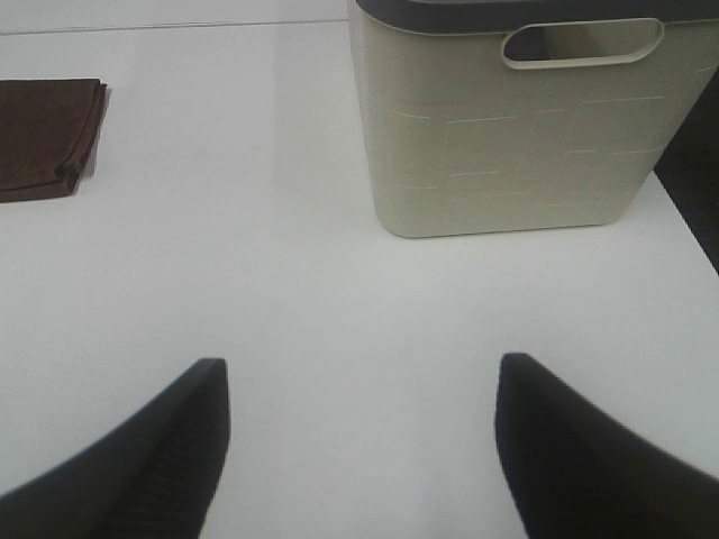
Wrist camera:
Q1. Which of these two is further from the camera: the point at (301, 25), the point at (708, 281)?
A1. It would be the point at (301, 25).

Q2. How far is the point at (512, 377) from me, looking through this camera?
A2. I'd estimate 4.3in.

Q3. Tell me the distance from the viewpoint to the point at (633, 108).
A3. It's roughly 14.2in from the lens.

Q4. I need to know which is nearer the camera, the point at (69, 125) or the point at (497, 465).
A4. Going with the point at (497, 465).

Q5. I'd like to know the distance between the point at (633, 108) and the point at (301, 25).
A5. It comes to 17.2in.

